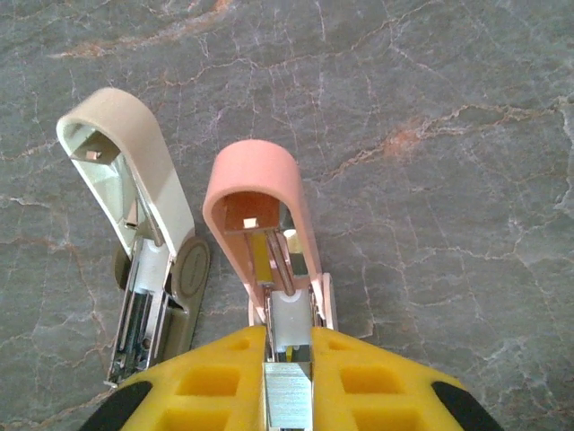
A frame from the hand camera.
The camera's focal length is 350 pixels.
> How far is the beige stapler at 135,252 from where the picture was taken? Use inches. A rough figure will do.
5 inches
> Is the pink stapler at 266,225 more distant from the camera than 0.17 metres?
no
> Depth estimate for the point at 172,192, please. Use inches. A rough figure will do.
4 inches
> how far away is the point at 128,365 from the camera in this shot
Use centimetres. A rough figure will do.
13 centimetres
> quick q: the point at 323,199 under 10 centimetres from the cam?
no
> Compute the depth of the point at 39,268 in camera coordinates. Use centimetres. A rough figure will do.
16 centimetres
